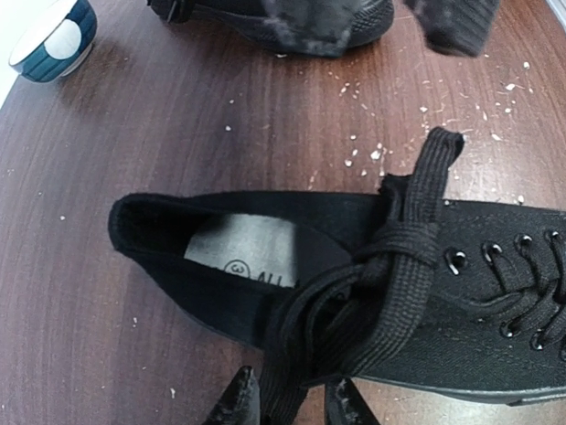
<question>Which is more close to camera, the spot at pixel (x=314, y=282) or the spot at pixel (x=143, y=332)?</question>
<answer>the spot at pixel (x=314, y=282)</answer>
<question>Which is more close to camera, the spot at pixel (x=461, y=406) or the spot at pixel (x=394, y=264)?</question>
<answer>the spot at pixel (x=394, y=264)</answer>
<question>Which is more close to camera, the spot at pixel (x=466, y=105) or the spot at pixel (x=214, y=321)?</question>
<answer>the spot at pixel (x=214, y=321)</answer>
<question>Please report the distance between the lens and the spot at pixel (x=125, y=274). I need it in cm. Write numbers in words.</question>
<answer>seventeen centimetres</answer>
